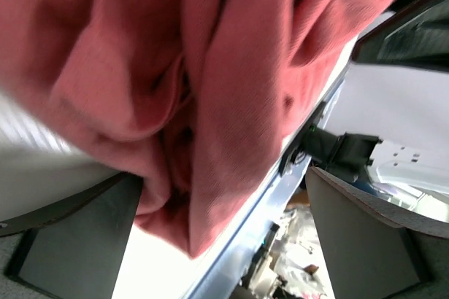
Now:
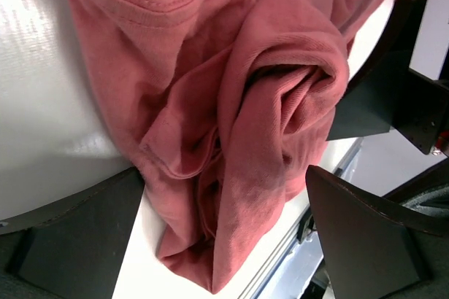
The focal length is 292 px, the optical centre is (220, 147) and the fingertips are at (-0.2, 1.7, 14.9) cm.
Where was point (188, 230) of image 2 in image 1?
[160, 188]
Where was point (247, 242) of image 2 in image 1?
[230, 208]
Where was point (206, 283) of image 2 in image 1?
[183, 245]
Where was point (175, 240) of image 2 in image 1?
[148, 197]
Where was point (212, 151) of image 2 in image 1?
[180, 90]
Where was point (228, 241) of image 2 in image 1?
[206, 210]
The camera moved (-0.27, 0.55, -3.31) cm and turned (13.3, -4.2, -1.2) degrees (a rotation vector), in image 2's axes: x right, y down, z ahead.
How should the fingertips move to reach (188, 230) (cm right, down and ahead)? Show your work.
In image 1: (160, 188)
Lens distortion: small
With the camera's turn undone = (160, 188) rotated by (-13.3, 4.2, 1.2) degrees = (177, 259)
Shift in y = 259 − 230 = 29 px
Pixels from centre = 259 − 147 = 112 px
Depth = (focal length × move down − pixels from centre × move ahead) / shift = (292 × 0.55 − 112 × (-3.31)) / 29 = (160.6 − (-370.72)) / 29 = 531.32 / 29 = 18.3 cm
Right of the camera = (x − centre x) × depth / focal length = (188 − 220) × 18.3 / 292 = -2.0 cm
Down from the camera = (y − centre y) × depth / focal length = (230 − 147) × 18.3 / 292 = 5.2 cm
From the fingertips = (right, down, depth) − fingertips = (-2.0, 5.2, 18.3) − (-0.2, 1.7, 14.9) = (-1.8, 3.5, 3.4) cm
Would the fingertips close on that exact spot? no
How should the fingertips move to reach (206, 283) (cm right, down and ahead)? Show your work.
In image 1: (183, 245)
Lens distortion: small
With the camera's turn undone = (183, 245) rotated by (-13.3, 4.2, 1.2) degrees = (199, 327)
Shift in y = 327 − 283 = 44 px
Pixels from centre = 327 − 147 = 180 px
Depth = (focal length × move down − pixels from centre × move ahead) / shift = (292 × 0.55 − 180 × (-3.31)) / 44 = (160.6 − (-595.8)) / 44 = 756.4 / 44 = 17.2 cm
Right of the camera = (x − centre x) × depth / focal length = (206 − 220) × 17.2 / 292 = -0.8 cm
Down from the camera = (y − centre y) × depth / focal length = (283 − 147) × 17.2 / 292 = 8.0 cm
From the fingertips = (right, down, depth) − fingertips = (-0.8, 8.0, 17.2) − (-0.2, 1.7, 14.9) = (-0.6, 6.3, 2.3) cm
Would the fingertips close on that exact spot? no
